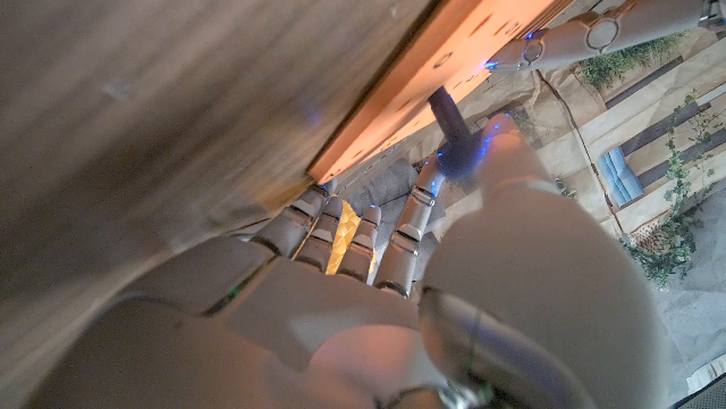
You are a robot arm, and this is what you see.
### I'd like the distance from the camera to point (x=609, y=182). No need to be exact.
The camera is 58 cm from point (x=609, y=182).

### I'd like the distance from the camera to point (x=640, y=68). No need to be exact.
The camera is 57 cm from point (x=640, y=68).

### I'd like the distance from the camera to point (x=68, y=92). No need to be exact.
The camera is 4 cm from point (x=68, y=92).

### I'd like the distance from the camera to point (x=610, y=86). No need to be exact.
The camera is 57 cm from point (x=610, y=86).

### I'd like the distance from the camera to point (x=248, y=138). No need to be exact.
The camera is 8 cm from point (x=248, y=138).

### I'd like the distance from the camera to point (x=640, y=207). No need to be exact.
The camera is 58 cm from point (x=640, y=207).

